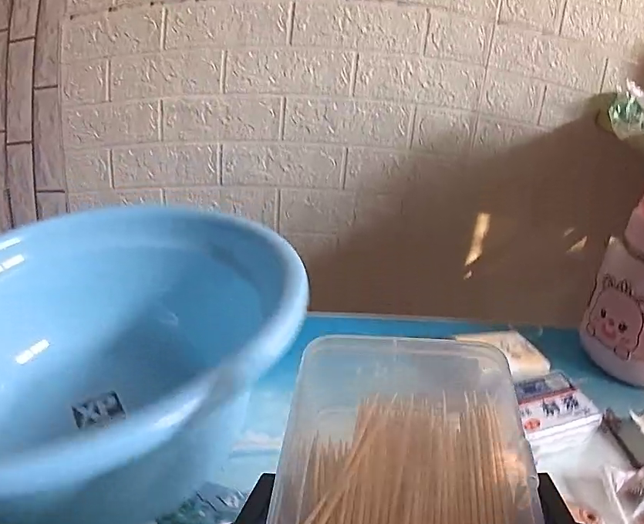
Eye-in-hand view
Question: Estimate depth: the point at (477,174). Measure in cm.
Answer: ~74.4 cm

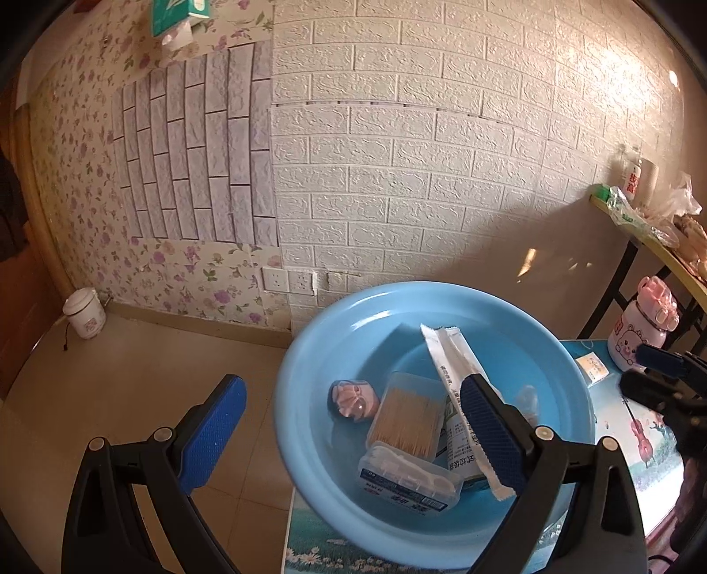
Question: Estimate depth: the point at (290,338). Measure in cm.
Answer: ~99.7 cm

